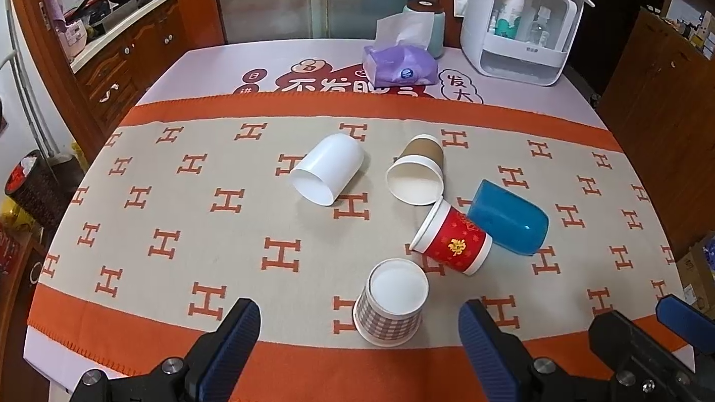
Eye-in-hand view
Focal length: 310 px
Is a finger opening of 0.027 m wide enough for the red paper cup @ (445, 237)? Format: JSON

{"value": false}

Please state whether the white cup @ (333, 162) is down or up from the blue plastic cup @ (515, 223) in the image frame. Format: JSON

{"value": "up"}

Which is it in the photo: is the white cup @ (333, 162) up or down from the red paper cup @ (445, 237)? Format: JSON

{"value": "up"}

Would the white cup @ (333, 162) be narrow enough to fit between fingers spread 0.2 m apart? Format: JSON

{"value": true}

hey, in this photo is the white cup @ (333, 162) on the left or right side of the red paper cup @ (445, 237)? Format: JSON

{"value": "left"}

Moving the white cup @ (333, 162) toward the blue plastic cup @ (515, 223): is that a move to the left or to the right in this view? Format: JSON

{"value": "right"}

